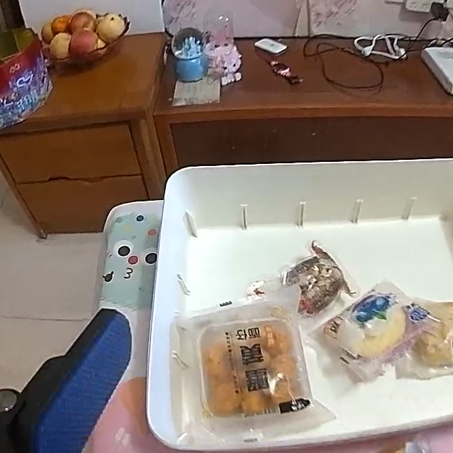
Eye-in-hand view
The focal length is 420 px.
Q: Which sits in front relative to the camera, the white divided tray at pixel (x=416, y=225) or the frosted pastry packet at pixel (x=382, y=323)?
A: The frosted pastry packet.
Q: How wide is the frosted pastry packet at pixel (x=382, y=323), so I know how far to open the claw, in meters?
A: 0.078 m.
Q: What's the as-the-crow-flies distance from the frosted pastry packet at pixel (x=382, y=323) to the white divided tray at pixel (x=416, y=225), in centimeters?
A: 15.7 cm.
